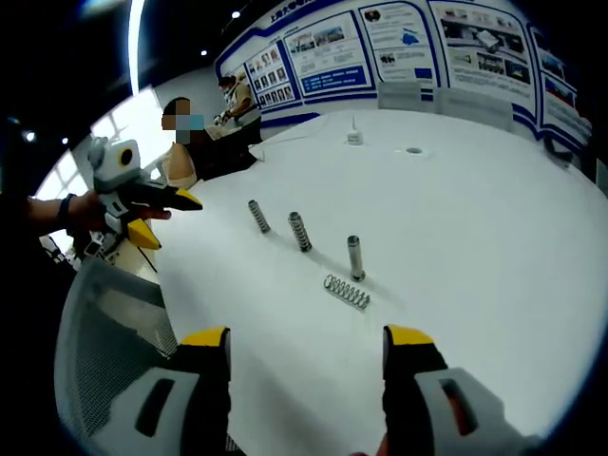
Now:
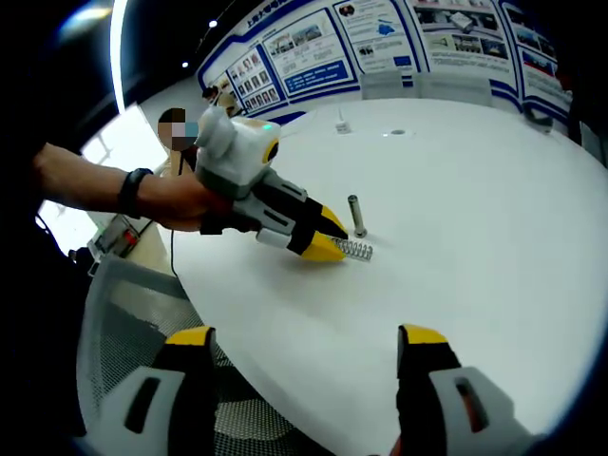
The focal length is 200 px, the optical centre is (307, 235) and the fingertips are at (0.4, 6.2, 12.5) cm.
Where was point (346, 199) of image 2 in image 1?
[345, 239]
